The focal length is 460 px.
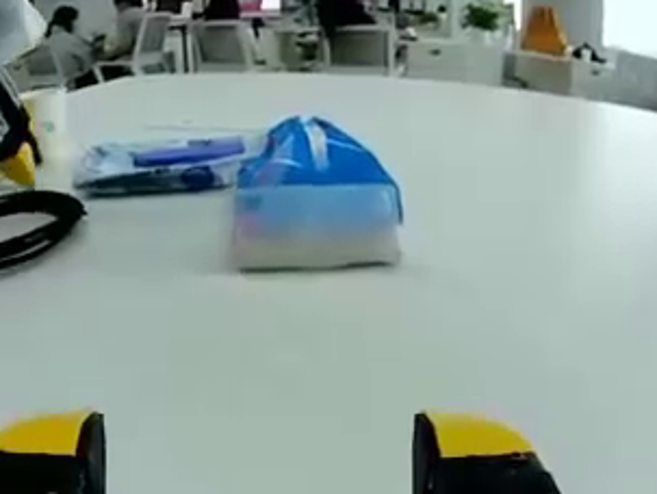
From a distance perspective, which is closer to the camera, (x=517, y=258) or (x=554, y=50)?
(x=517, y=258)

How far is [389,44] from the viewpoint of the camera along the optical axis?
2.697 m

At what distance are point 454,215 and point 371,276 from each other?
123 mm

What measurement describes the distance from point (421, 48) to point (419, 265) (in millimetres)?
3153

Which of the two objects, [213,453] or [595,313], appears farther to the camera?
[595,313]

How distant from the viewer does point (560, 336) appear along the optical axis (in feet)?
0.752

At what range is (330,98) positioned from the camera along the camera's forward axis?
0.847 meters

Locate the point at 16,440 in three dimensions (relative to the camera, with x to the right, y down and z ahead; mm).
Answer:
(-66, 45, 77)

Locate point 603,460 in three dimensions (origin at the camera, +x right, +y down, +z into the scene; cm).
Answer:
(12.0, 9.0, 15.3)

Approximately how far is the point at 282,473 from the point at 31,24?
0.410 meters

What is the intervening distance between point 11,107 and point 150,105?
455 mm

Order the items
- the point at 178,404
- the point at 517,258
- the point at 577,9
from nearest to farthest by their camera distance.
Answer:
the point at 178,404, the point at 517,258, the point at 577,9

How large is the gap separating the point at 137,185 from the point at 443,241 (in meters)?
0.264

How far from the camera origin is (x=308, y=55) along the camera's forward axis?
2.934m

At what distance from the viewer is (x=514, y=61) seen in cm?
314.7

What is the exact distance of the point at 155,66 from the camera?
285.0cm

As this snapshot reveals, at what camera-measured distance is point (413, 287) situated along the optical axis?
0.896 ft

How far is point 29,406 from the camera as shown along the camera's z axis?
6.41 inches

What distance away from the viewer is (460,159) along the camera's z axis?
0.513 m

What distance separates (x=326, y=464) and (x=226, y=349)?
0.264 ft

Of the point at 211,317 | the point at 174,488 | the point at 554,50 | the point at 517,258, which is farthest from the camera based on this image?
the point at 554,50

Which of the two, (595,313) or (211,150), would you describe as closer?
(595,313)

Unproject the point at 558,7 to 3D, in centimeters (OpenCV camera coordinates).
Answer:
(275.6, -259.8, 424.3)
